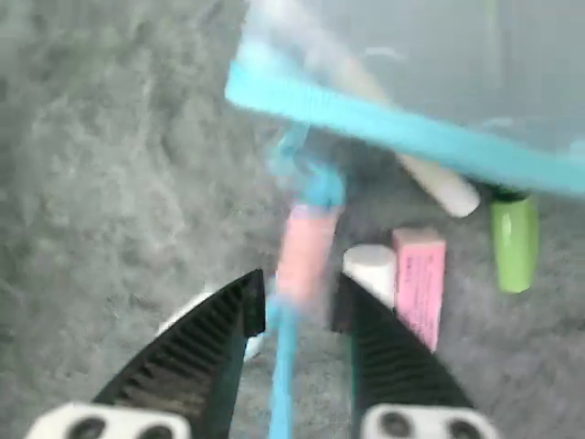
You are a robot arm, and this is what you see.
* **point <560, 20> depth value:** 14 centimetres.
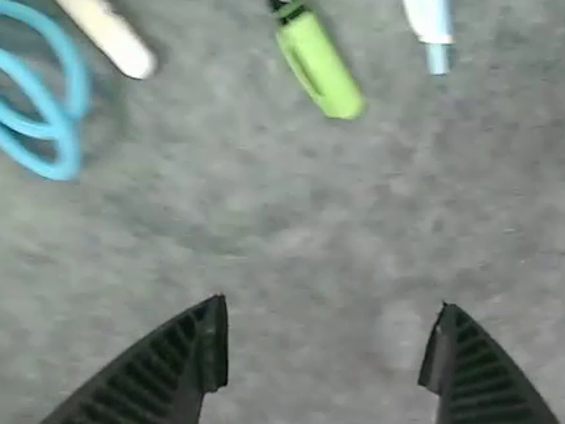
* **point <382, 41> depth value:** 23 centimetres.
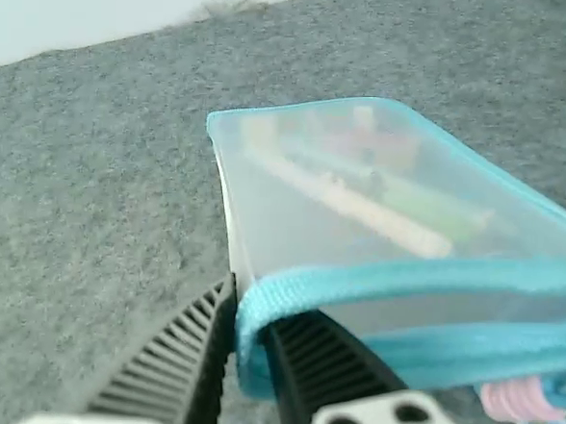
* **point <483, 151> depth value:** 24 centimetres.
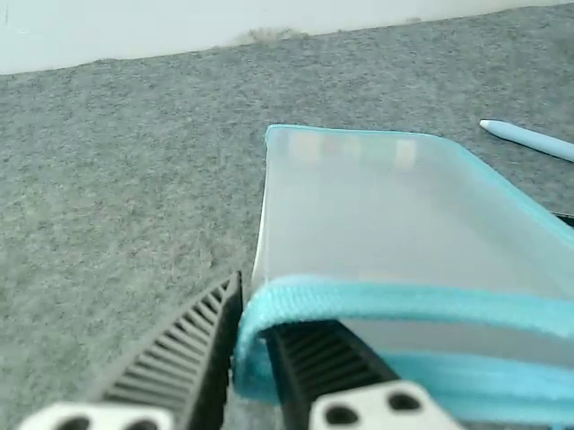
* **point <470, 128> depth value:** 27 centimetres.
